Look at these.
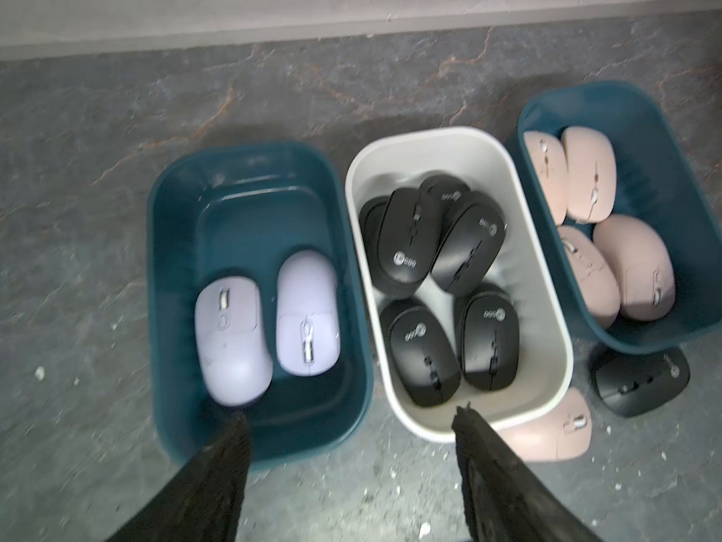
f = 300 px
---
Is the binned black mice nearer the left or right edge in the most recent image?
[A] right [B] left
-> A
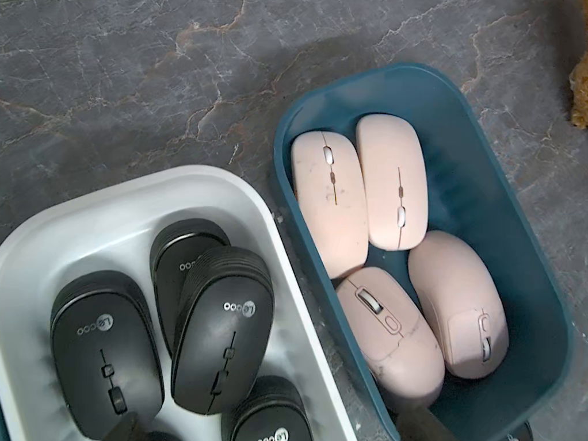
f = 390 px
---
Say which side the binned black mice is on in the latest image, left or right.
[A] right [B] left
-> B
